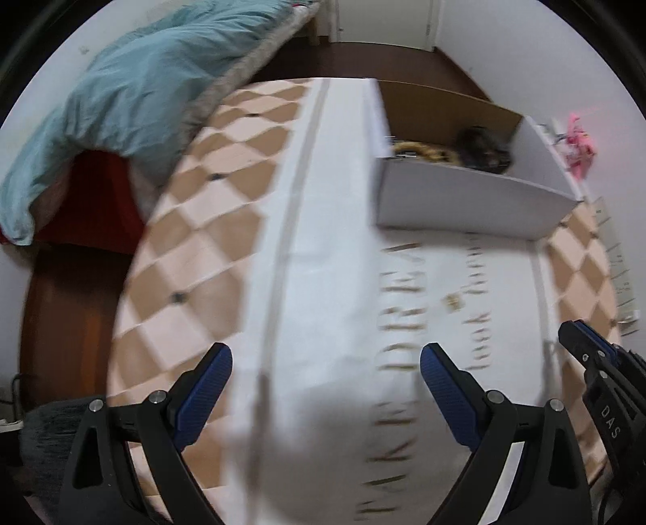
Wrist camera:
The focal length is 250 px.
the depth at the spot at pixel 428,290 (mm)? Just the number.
167
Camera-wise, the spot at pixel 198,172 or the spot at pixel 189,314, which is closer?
spot at pixel 189,314
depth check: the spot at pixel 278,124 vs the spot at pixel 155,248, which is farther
spot at pixel 278,124
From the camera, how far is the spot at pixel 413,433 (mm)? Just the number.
131
